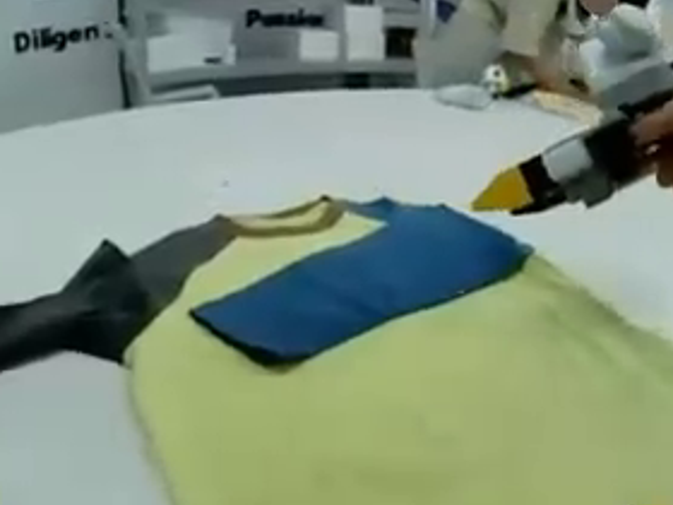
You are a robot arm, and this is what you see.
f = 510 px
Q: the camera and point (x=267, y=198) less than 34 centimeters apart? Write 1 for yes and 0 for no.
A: 0
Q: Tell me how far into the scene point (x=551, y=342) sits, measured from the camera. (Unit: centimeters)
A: I'd estimate 33.2 centimeters.
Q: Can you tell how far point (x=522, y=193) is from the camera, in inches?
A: About 15.4 inches.
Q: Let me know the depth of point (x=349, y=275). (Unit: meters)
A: I'd say 0.397 meters.
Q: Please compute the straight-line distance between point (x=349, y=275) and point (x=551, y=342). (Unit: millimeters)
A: About 162 millimeters.
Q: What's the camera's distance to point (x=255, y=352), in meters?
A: The depth is 0.311 meters.
